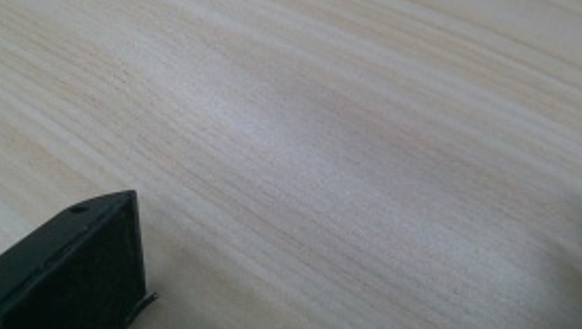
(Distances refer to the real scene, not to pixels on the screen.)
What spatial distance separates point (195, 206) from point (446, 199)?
0.057m

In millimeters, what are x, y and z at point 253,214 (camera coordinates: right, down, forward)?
(-8, 11, 106)

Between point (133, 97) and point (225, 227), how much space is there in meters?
0.045

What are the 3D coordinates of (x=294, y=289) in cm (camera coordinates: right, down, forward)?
(0.1, 2.6, 9.7)

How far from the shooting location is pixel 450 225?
0.332 feet

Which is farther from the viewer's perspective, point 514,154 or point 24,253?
point 514,154

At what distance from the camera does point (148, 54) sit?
0.130m

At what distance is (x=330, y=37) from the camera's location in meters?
0.129

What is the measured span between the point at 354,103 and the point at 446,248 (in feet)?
0.140

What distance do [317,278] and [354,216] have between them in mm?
16

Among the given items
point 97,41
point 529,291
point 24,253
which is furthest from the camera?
point 97,41

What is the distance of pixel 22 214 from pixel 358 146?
8.0cm

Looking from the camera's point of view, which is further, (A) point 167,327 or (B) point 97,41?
(B) point 97,41

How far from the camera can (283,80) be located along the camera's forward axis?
12.3 cm

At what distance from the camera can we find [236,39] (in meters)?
0.131

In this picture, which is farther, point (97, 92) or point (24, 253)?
point (97, 92)

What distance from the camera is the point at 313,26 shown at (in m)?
0.131

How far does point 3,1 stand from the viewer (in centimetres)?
14.4

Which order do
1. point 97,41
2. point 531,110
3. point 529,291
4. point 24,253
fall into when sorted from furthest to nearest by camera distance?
point 97,41, point 531,110, point 529,291, point 24,253

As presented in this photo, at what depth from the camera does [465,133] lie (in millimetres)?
112

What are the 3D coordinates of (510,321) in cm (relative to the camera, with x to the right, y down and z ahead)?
(4.5, 3.2, 9.1)

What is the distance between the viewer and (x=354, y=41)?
12.8 centimetres

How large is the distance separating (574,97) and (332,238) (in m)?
0.073
